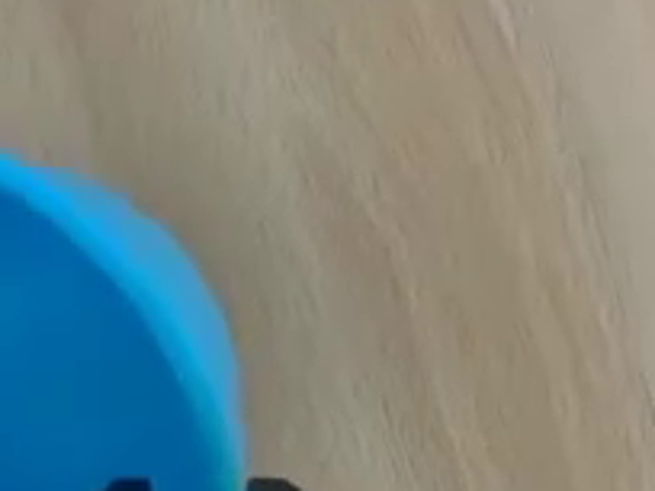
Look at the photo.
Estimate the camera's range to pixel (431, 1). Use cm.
about 19.6 cm

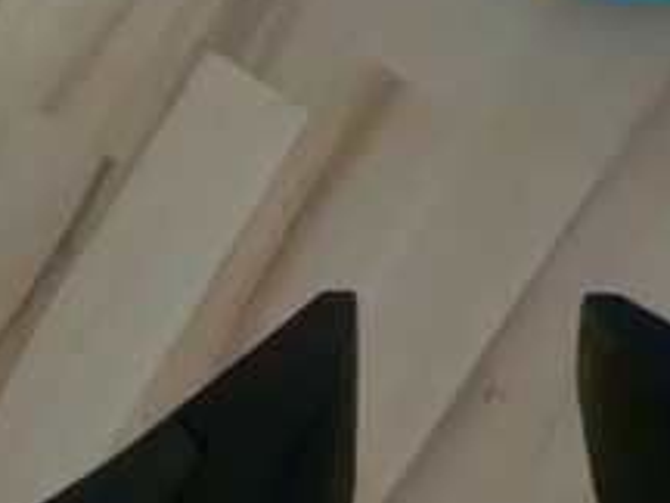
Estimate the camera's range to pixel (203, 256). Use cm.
about 35.6 cm

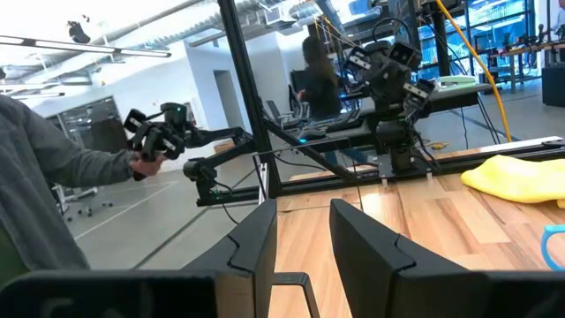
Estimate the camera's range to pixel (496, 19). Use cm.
about 444.8 cm

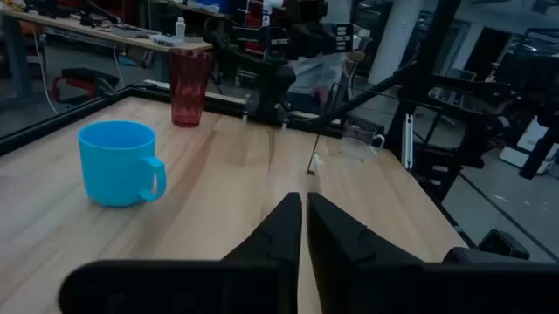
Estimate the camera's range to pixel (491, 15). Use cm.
about 397.8 cm

